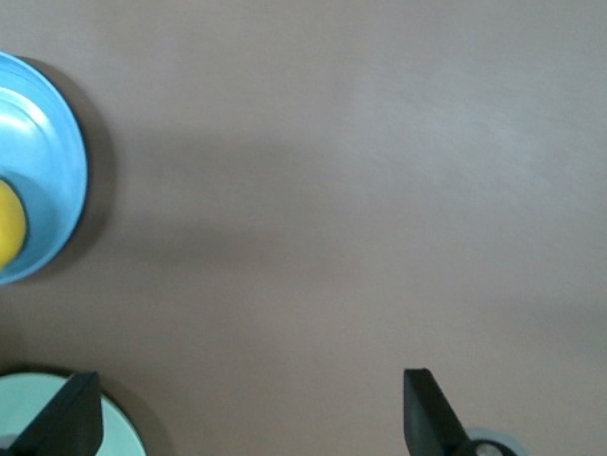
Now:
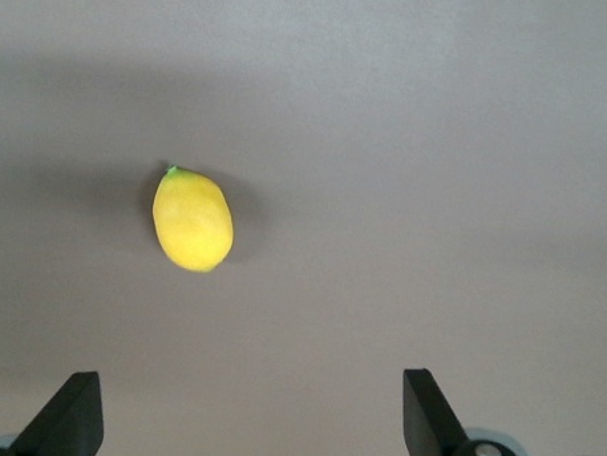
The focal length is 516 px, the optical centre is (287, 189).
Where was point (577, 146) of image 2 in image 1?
out of view
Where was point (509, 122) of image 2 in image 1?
out of view
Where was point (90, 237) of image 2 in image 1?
hidden
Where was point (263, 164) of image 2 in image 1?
out of view
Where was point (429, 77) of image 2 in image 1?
out of view
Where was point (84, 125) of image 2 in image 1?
[439, 309]
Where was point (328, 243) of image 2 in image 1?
out of view
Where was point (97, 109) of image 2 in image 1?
[454, 294]
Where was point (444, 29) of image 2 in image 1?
out of view
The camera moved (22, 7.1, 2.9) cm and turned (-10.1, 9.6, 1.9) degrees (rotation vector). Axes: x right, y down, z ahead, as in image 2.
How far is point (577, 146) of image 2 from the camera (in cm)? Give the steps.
Same point in image 1: out of view, so can't triangulate
Depth by eye ≈ 46.7 cm
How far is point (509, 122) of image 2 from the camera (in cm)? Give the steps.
Same point in image 1: out of view, so can't triangulate
Depth by eye ≈ 45.5 cm
